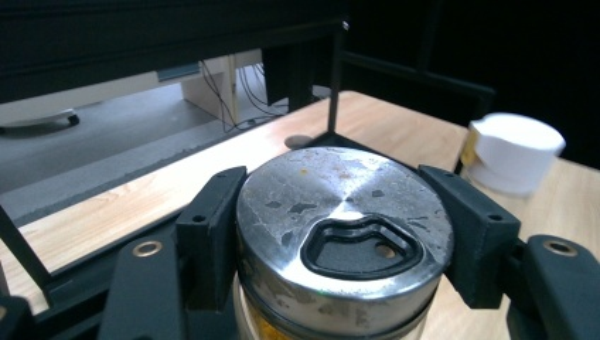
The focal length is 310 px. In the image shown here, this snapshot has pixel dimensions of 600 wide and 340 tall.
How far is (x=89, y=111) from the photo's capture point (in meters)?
2.02

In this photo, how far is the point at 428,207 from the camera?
8.0 cm

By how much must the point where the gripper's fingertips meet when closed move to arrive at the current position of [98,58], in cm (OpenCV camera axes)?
(-14.1, -8.0, 8.5)

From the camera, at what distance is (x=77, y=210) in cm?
33.9

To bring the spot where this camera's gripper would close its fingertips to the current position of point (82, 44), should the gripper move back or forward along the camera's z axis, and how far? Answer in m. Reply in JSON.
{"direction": "forward", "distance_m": 0.075}

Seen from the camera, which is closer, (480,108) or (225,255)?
(225,255)

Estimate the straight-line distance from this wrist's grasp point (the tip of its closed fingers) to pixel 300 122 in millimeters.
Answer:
426

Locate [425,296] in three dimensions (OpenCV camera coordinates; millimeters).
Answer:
(27, 27, 65)

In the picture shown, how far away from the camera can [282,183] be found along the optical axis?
0.280ft

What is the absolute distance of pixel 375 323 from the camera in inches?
2.49

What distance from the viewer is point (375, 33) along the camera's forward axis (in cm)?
93.3

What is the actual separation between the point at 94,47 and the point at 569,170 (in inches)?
22.48

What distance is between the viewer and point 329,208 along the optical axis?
77mm

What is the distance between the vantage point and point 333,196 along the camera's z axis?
0.08 metres

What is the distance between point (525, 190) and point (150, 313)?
0.977ft

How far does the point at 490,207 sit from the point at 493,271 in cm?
1.5

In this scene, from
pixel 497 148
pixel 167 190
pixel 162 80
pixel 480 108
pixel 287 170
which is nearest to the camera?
pixel 287 170

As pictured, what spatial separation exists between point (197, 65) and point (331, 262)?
69.22 inches

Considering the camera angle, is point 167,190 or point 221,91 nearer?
point 167,190

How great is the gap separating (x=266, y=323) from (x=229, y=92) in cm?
179.9

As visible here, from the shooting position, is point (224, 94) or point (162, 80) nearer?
point (162, 80)

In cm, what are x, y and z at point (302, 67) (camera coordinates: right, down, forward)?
(0.9, -48.1, 143.3)

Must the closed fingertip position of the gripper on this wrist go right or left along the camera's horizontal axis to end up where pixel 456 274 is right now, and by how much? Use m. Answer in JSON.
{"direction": "right", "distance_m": 0.032}

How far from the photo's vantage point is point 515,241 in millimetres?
70

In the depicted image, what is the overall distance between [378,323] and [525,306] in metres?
0.03

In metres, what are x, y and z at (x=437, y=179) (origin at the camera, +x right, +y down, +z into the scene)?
(0.041, 0.003, 0.092)

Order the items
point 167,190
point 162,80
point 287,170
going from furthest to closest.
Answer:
point 162,80 → point 167,190 → point 287,170
